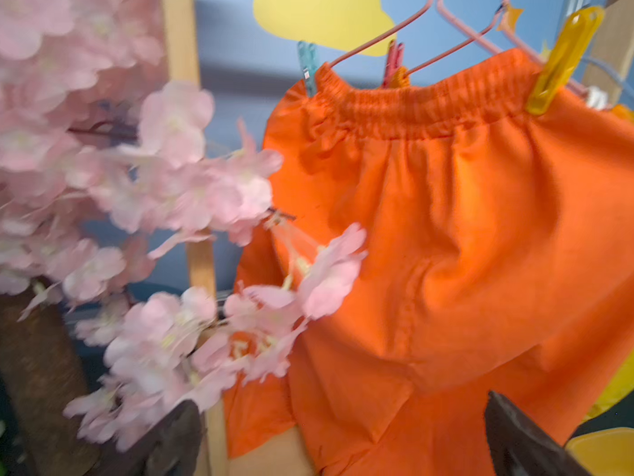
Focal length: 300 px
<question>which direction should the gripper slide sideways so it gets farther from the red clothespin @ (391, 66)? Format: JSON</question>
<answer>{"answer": "left"}</answer>
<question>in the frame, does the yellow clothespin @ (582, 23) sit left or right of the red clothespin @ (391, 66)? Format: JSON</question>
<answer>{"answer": "right"}</answer>
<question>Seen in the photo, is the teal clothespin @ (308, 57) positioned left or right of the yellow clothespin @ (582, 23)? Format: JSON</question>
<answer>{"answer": "left"}</answer>
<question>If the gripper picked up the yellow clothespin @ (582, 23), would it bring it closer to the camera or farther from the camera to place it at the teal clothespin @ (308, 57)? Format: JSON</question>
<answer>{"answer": "farther"}</answer>
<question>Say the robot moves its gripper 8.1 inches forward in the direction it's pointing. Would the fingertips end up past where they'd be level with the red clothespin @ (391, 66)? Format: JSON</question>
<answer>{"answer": false}</answer>
